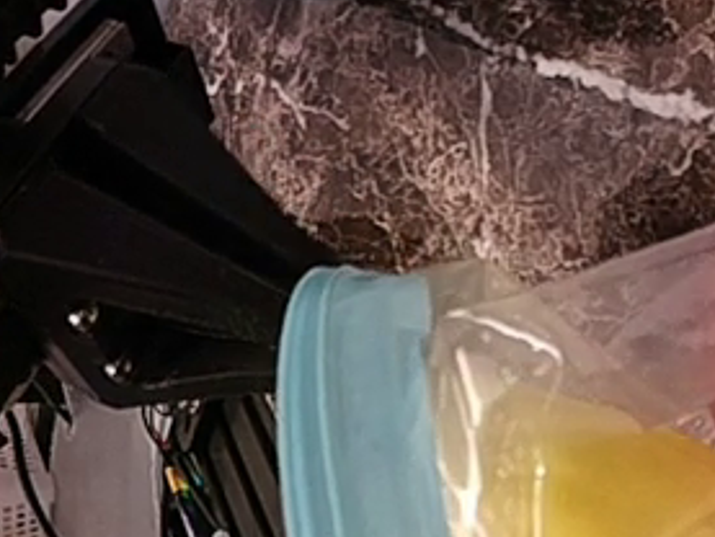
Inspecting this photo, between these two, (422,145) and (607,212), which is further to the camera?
(422,145)

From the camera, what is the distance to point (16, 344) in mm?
190

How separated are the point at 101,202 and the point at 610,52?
13.5cm

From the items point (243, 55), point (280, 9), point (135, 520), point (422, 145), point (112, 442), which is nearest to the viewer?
point (422, 145)

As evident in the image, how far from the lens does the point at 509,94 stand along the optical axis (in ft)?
0.837

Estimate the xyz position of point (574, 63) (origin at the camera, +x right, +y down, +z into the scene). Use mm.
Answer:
(58, -56, 231)

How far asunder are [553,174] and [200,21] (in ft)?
1.072

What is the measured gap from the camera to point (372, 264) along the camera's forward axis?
313 mm

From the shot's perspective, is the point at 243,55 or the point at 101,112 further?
the point at 243,55

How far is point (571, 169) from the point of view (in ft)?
0.755

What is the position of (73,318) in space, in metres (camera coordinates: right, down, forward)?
(-0.058, 0.010, 0.176)

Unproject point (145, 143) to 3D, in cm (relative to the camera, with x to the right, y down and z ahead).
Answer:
(-4.2, -2.5, 17.2)

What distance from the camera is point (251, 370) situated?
0.181 m

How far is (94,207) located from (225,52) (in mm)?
315

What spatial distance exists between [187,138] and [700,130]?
0.115 meters

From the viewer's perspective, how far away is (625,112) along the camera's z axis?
214 mm

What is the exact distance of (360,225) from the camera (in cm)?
32.5

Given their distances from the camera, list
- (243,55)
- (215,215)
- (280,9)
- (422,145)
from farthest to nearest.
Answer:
(243,55), (280,9), (422,145), (215,215)

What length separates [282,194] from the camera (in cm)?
38.6

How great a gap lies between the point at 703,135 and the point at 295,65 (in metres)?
0.228

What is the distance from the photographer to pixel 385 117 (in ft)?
1.033

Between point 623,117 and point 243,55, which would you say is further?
point 243,55

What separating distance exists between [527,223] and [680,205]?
0.055m
